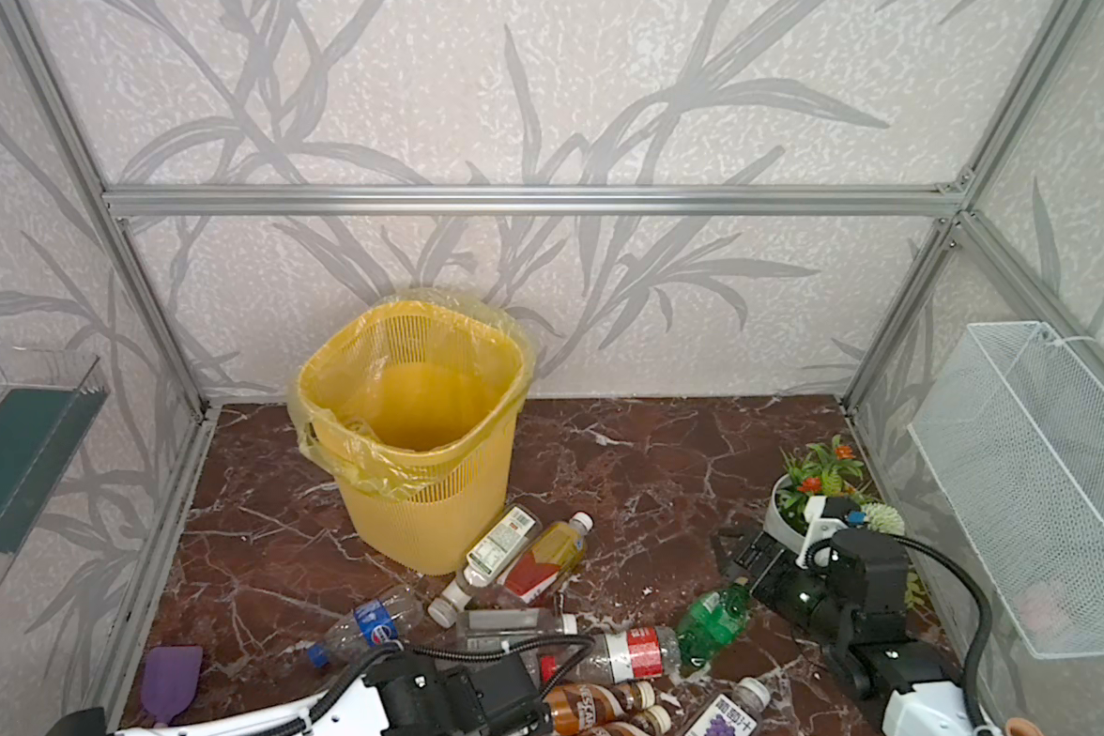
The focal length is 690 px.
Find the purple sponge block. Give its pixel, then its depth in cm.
(168, 672), 91.2 cm
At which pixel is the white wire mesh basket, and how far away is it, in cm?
(1095, 532), 63.3 cm
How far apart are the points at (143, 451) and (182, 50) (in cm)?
58.9
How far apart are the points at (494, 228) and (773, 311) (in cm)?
48.5
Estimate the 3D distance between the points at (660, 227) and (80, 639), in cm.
100.4
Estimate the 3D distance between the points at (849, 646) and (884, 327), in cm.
70.6
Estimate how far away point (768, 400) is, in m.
1.247
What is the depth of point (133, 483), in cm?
107.9
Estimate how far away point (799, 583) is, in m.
0.722
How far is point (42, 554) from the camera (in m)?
0.870
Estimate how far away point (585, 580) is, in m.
1.002
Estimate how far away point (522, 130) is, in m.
0.911
